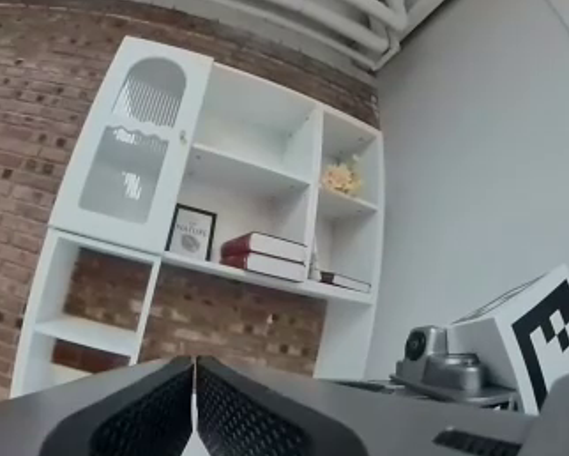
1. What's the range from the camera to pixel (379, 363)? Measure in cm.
I'd estimate 119.1 centimeters.
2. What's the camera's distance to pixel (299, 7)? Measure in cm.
It's 108.3 centimeters away.
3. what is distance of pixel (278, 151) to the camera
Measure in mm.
Estimated at 1095 millimeters.
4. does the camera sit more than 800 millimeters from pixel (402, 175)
yes
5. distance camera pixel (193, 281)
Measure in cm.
92.0 centimeters or so.
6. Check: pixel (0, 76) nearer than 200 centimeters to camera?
yes
